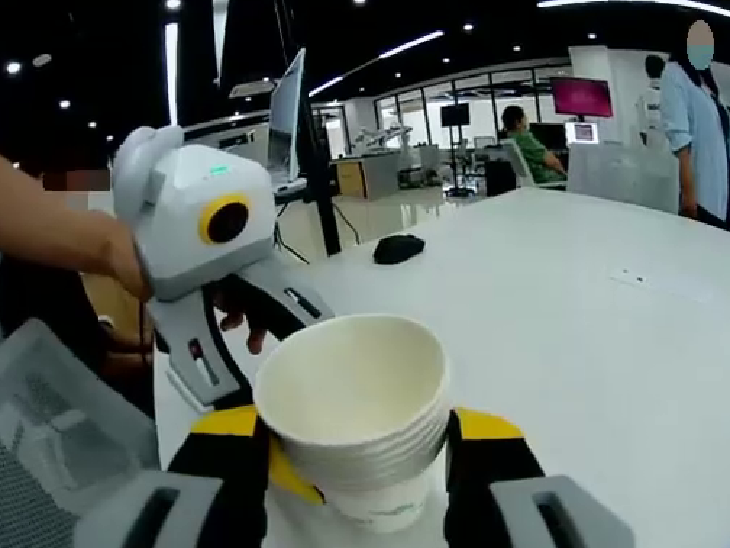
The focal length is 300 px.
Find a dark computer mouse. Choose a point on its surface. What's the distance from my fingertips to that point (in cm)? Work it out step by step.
Where the fingertips would meet: pixel (380, 385), depth ≈ 12.8 cm
Dark computer mouse: pixel (399, 248), depth ≈ 52.9 cm
Ahead = object depth − fingertip depth = 52.9 − 12.8 = 40.1 cm
Right of the fingertips ≈ 6.5 cm
Down from the fingertips ≈ -7.8 cm
Total distance = √(ahead² + right² + down²) = √(40.1² + 6.5² + (-7.8)²) = 41.4 cm
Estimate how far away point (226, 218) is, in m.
0.13
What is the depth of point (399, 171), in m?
5.08
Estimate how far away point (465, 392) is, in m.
0.23
